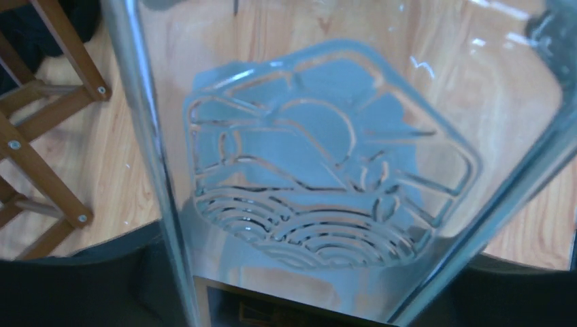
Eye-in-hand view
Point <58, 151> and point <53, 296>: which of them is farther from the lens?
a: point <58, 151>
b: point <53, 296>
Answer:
a
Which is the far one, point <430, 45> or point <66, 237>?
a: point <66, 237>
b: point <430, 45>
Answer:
a
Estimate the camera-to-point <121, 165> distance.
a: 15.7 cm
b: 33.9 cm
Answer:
b
